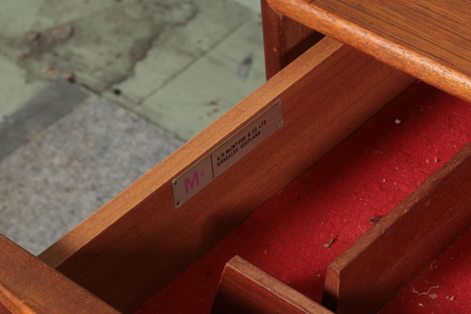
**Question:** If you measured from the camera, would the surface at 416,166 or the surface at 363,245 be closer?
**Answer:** It's the surface at 363,245.

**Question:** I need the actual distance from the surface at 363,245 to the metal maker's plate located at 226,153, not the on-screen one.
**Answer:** Looks like 7.8 centimetres.

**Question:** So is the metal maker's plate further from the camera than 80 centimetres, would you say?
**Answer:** No.

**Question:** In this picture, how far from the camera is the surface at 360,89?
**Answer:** About 53.9 centimetres.

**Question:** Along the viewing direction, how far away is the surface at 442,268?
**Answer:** Estimated at 49.5 centimetres.

